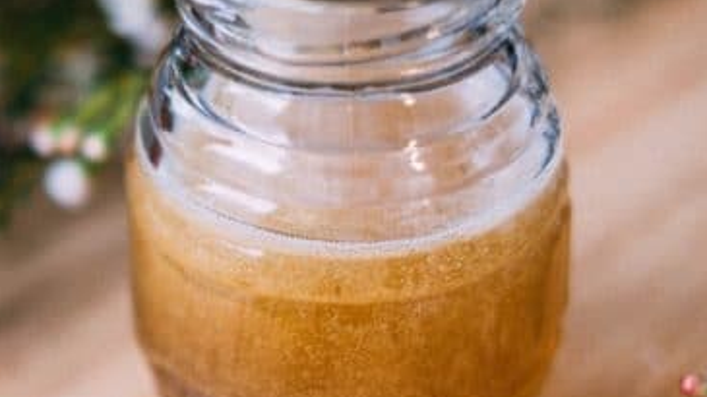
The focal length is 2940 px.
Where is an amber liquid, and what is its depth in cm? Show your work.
Position in the image: (345, 359)
Endpoints: (144, 347), (547, 363)
Size in the image = √((547 − 144)² + (363 − 347)²) = 403 px
Actual size ≈ 5.5 cm
Depth = focal length × actual size ÷ size in the image = 2940 × 5.5 ÷ 403 = 40.1 cm
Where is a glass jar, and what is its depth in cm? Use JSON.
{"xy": [349, 196], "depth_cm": 38.9}
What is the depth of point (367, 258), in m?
0.39
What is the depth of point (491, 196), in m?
0.39
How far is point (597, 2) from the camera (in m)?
0.54
